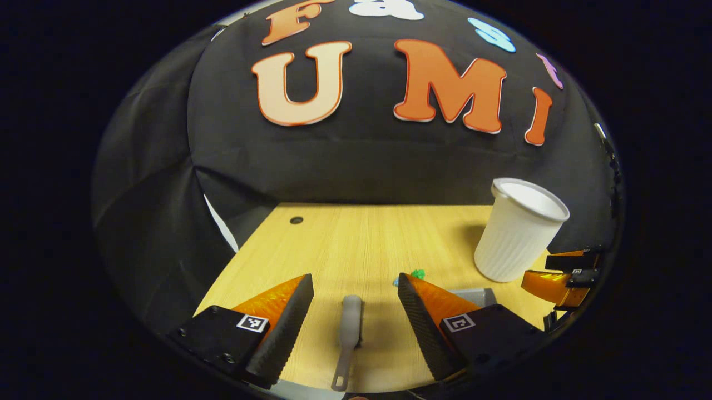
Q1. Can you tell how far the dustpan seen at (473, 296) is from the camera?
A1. 251 mm

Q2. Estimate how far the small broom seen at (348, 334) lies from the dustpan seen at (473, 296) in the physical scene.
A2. 251 mm

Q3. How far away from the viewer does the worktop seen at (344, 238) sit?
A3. 481 mm

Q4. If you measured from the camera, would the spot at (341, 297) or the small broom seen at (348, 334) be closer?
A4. the small broom seen at (348, 334)

